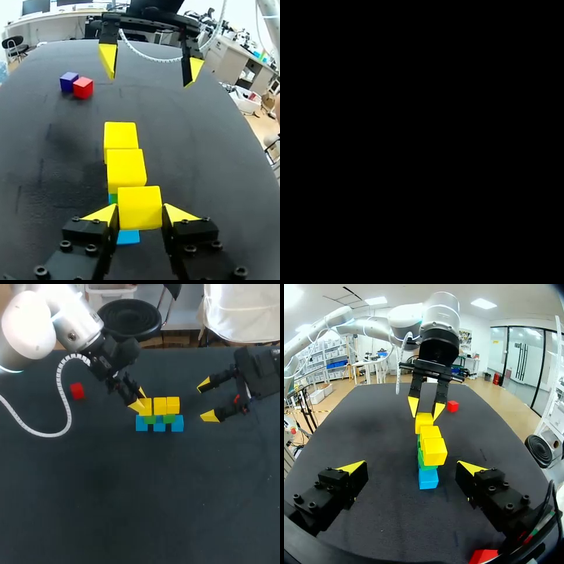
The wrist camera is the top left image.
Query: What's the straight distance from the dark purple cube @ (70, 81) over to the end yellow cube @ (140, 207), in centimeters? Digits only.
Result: 28.7
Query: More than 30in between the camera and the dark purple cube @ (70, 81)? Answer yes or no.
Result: no
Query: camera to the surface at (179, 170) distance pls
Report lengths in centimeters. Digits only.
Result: 23.8
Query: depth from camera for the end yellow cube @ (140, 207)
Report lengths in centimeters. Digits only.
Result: 10.5
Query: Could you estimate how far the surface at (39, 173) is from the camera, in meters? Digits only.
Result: 0.192
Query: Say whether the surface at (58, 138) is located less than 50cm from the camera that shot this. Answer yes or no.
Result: yes
